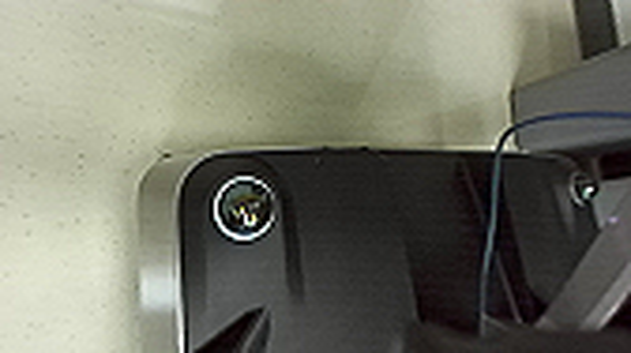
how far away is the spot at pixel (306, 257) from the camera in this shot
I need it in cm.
The spot at pixel (306, 257) sits about 30.9 cm away.
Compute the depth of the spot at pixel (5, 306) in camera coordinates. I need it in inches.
Around 16.9 in.
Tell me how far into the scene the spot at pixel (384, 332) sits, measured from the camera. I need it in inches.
That's 12.8 in.
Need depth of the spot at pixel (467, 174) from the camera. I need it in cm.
That's 49.7 cm.
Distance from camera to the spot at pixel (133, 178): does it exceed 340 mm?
yes
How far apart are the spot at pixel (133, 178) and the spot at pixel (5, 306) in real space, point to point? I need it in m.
The distance is about 0.216 m.
